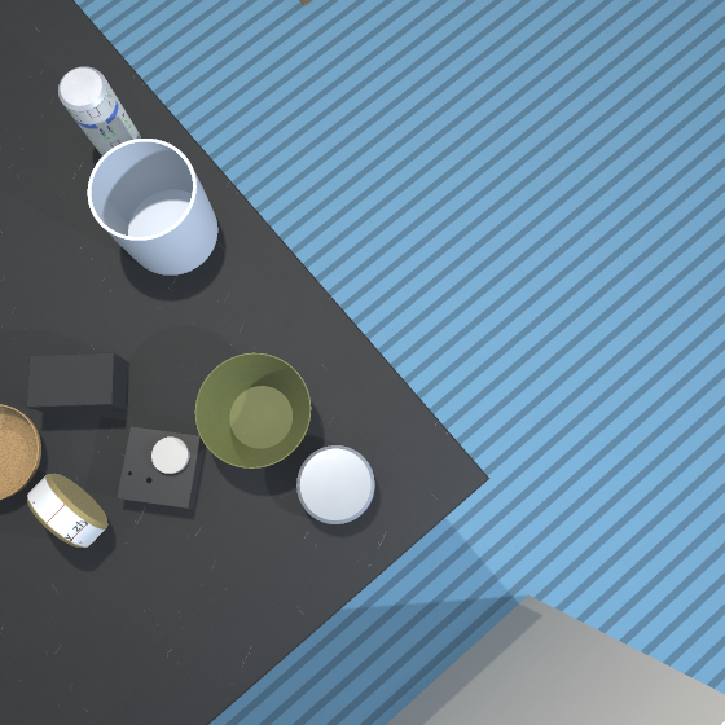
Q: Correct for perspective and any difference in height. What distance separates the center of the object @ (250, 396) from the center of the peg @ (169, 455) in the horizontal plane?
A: Approximately 10.5 centimeters
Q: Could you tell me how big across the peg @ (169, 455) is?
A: Approximately 4.0 centimeters
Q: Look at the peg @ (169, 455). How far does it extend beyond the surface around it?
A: Approximately 0.8 centimeters
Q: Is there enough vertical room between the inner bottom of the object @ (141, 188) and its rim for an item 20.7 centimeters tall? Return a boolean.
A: False
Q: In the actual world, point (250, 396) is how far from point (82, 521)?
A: Approximately 22.2 centimeters
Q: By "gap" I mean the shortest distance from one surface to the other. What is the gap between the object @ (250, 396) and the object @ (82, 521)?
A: Approximately 13.7 centimeters
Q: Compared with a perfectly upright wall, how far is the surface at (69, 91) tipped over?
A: Approximately 89°
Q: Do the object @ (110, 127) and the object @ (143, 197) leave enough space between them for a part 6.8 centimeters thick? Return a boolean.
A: False
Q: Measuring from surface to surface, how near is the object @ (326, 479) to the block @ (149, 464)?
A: Approximately 11.4 centimeters
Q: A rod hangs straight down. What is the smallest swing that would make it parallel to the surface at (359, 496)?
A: Approximately 89°
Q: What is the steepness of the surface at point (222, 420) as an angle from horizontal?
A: Approximately 67°
